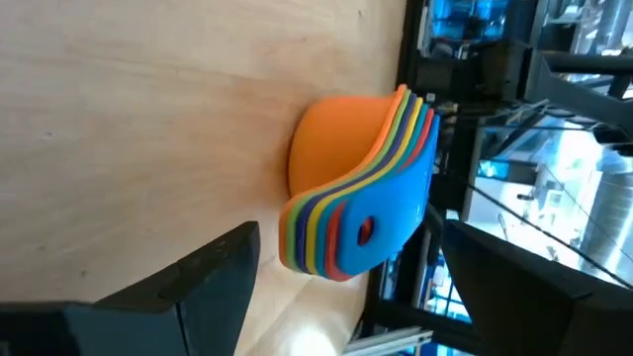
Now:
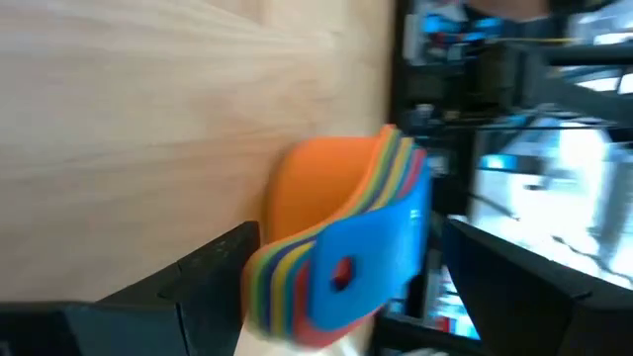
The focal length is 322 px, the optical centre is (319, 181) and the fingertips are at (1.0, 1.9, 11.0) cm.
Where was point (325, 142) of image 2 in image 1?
[342, 102]
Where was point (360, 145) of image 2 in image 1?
[375, 105]
